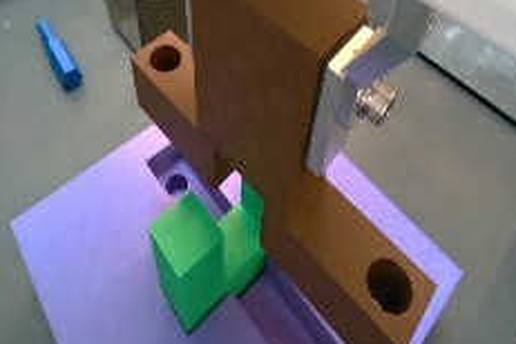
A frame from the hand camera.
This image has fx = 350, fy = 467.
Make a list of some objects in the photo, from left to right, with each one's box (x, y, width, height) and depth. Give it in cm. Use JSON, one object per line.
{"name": "blue peg", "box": [38, 20, 45, 72], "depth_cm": 38.9}
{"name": "green block", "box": [150, 192, 76, 141], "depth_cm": 18.4}
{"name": "green block", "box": [219, 206, 47, 91], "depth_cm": 23.2}
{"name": "green block", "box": [241, 179, 23, 49], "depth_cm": 23.8}

